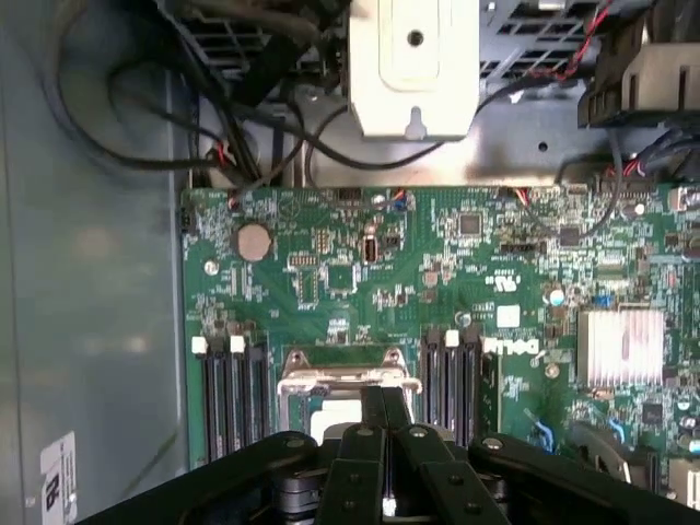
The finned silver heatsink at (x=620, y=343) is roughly 5 cm across.
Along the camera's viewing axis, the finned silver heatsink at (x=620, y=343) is 24 cm out.
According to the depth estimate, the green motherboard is 25 cm from the camera.
